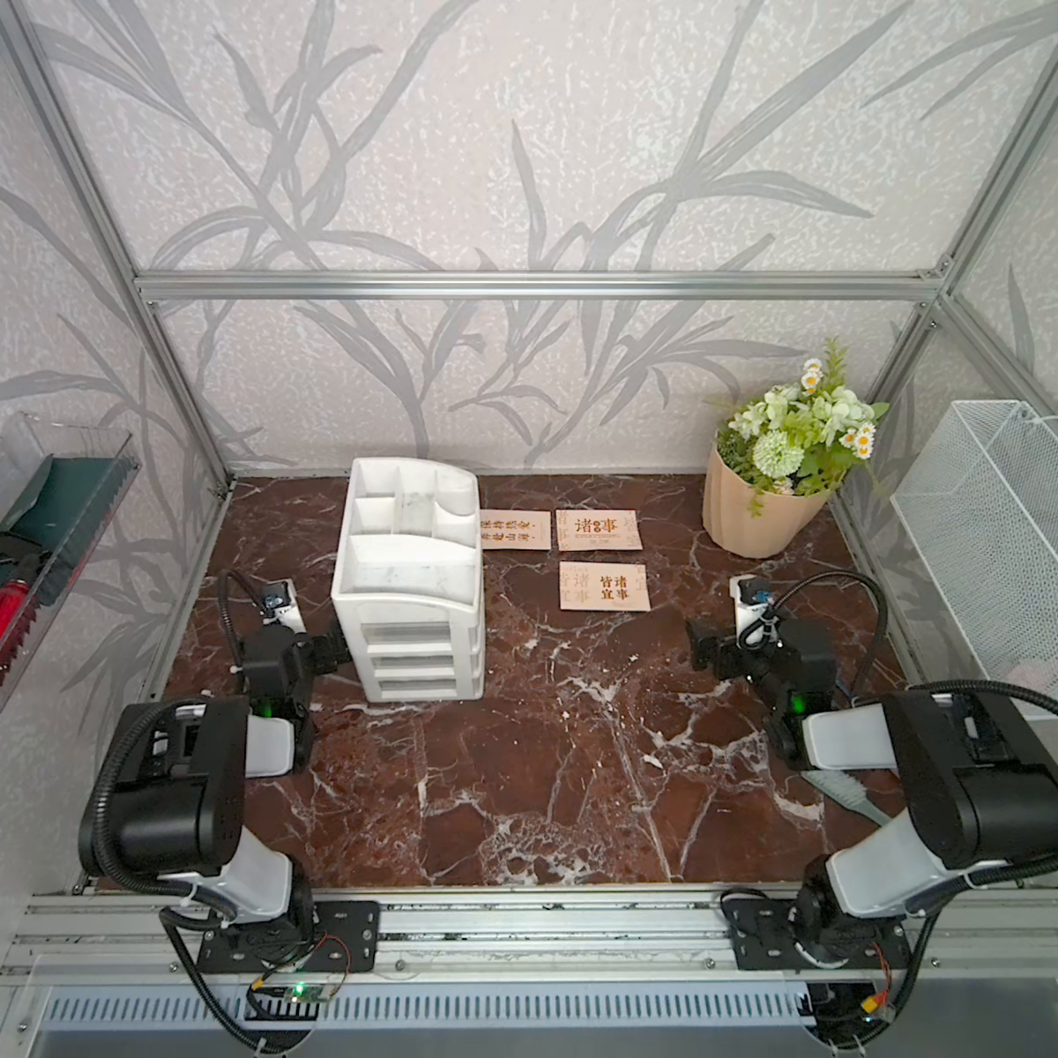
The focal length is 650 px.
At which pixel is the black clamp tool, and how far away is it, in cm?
(29, 556), 66.7 cm
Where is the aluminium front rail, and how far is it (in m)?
(639, 937), 0.763 m
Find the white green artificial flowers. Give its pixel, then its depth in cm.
(802, 437), 84.2 cm
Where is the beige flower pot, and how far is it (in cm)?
(731, 525), 103.9 cm
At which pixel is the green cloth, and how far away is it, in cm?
(61, 512), 74.4 cm
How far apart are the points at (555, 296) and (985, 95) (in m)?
0.58
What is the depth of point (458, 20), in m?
0.74
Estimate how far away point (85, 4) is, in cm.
72.3
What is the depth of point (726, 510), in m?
1.04
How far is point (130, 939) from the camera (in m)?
0.76
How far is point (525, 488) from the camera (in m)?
1.22
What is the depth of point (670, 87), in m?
0.79
